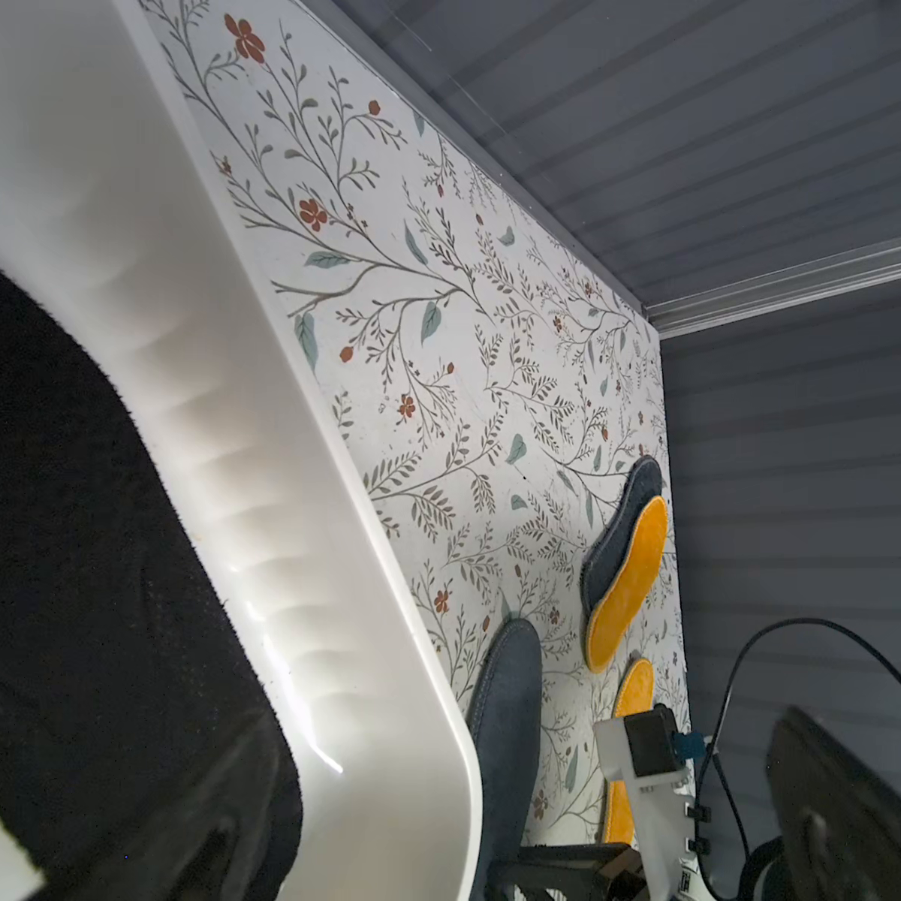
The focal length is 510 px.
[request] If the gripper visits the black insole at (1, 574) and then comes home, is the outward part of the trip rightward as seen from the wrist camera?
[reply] No
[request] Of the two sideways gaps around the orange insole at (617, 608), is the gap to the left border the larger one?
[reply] Yes
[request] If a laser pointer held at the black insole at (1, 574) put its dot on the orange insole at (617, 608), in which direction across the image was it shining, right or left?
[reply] Right
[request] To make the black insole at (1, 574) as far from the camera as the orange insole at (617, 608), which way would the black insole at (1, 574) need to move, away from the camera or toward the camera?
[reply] Away from the camera
